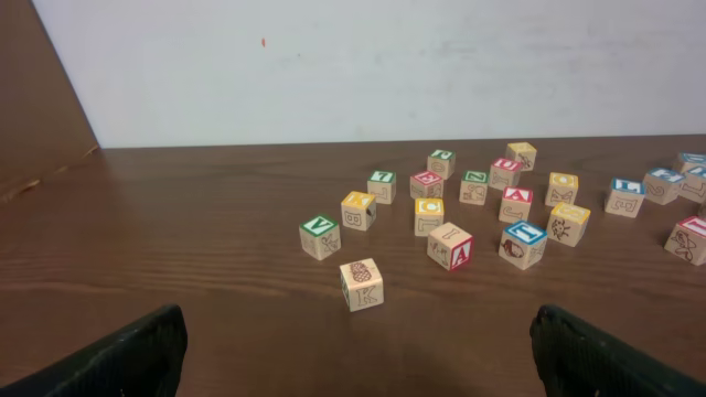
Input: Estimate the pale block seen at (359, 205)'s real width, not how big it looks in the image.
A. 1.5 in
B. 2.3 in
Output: A.
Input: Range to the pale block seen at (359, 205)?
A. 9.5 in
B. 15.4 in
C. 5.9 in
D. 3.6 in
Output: B.
